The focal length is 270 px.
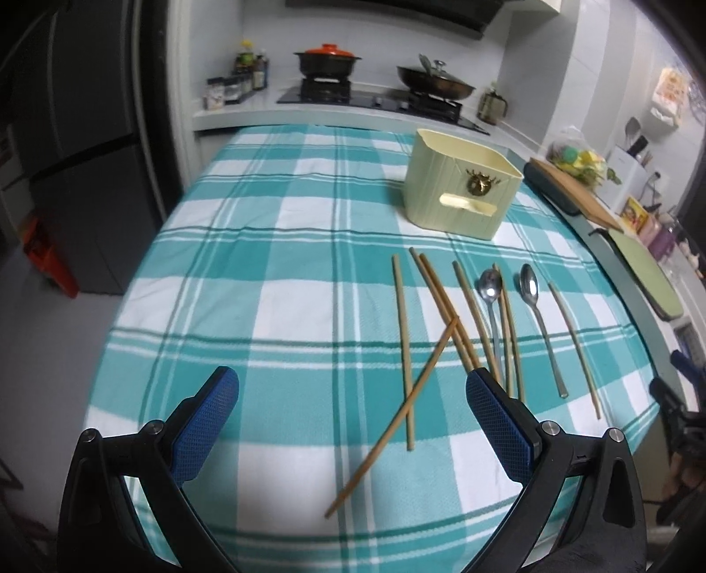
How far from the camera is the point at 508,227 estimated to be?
0.445m

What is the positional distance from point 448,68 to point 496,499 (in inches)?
59.71

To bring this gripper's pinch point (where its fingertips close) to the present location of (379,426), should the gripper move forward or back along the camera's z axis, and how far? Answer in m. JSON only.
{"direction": "forward", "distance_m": 0.074}

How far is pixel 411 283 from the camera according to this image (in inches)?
12.45

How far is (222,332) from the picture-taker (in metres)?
0.241

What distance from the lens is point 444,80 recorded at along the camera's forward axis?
0.693m

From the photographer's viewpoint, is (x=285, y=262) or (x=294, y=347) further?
(x=285, y=262)

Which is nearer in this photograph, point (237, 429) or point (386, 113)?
point (237, 429)

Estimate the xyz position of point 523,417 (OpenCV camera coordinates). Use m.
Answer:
(0.057, 0.041, 0.070)

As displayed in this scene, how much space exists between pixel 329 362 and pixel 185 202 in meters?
0.359

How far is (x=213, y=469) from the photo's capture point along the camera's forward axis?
15.8 cm

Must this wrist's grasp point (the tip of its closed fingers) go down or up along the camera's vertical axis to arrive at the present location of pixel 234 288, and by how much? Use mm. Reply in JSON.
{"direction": "up", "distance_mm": 38}

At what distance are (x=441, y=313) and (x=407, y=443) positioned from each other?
15.0cm

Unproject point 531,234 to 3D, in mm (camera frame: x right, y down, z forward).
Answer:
(359, -115, 448)

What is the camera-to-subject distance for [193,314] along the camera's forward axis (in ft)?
0.818

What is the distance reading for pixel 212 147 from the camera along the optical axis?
0.677 meters

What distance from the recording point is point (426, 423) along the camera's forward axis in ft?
0.685

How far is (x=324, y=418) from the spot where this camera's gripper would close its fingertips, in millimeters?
102

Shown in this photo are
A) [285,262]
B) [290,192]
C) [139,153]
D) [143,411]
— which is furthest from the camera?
[139,153]

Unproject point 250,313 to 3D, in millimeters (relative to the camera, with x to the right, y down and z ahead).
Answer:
(-100, 21, 261)

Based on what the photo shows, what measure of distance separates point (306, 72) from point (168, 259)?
0.861 m

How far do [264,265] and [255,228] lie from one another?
75 millimetres

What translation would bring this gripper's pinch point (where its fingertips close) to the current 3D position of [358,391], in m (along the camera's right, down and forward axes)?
(0.007, 0.051, 0.093)

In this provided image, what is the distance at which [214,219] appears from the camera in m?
0.351

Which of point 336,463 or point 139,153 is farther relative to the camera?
point 139,153

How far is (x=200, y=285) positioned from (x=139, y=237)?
2.796 feet

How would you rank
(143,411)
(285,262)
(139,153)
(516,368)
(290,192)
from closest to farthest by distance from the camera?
1. (143,411)
2. (516,368)
3. (285,262)
4. (290,192)
5. (139,153)
